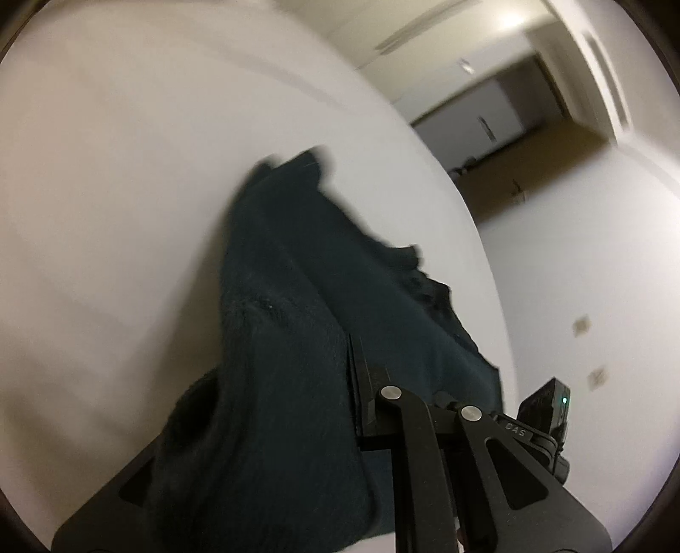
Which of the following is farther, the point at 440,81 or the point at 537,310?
the point at 440,81

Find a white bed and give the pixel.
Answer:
[106,192]

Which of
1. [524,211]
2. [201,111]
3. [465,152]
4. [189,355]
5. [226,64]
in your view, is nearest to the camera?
[189,355]

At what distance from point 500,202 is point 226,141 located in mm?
2497

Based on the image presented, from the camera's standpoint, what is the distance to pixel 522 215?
1.812 metres

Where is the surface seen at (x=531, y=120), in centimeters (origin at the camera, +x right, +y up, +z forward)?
(282.7, 225.6, 244.7)

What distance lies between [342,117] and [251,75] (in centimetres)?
21.0

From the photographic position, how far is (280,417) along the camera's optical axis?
0.067 meters

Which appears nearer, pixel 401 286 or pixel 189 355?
pixel 189 355

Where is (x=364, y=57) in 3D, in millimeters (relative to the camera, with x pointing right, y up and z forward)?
(227, 1728, 1515)

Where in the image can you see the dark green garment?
[289,306]

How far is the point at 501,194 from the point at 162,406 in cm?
269.3

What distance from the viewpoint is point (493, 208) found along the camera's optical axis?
204.5 cm

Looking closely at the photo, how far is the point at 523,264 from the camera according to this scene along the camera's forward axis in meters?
1.575

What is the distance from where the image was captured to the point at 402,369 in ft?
0.622

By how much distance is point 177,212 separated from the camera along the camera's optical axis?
0.439 ft

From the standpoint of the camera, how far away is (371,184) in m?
0.365

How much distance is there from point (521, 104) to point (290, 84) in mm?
3865

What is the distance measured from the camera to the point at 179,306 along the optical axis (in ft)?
0.365
